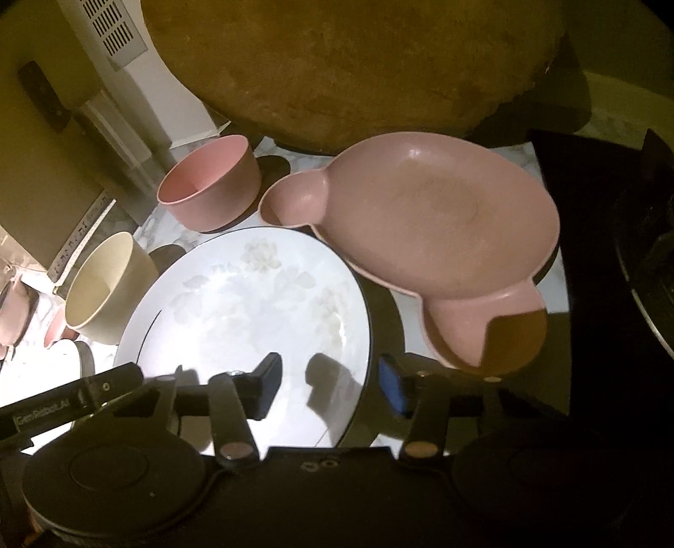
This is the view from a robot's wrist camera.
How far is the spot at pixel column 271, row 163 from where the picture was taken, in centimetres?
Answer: 35.8 centimetres.
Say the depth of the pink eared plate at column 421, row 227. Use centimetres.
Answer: The pink eared plate at column 421, row 227 sits about 23.7 centimetres away.
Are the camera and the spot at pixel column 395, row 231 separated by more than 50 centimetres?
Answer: nope
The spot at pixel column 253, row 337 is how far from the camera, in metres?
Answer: 0.216 metres or so.
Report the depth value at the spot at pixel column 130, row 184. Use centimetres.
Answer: About 35.8 centimetres from the camera.
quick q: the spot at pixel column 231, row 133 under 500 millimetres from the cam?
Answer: yep
